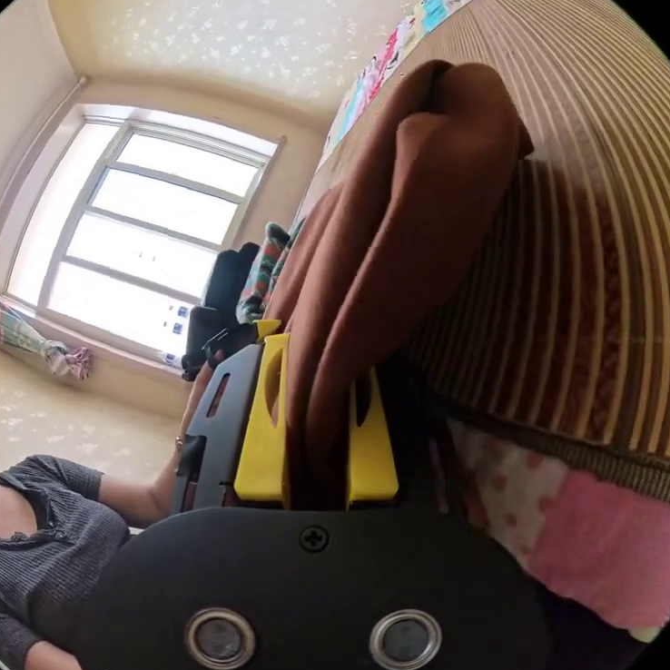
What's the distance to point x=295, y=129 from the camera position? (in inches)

It's roughly 57.6 in from the lens.

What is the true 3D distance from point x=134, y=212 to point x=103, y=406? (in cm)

Close to 130.5 cm.

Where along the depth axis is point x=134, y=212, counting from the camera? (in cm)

Looks like 130.7 cm.

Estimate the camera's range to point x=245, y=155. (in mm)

It's 1542 mm away.

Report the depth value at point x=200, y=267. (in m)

About 1.492 m.

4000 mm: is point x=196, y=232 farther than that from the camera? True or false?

False.

